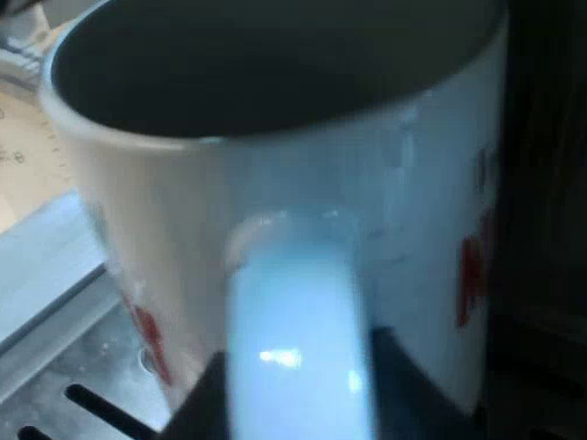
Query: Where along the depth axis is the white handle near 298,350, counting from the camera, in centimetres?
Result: Roughly 8.5 cm
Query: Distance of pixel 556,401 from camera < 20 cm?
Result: Yep
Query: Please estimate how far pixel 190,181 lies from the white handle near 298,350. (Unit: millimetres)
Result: Roughly 30 mm
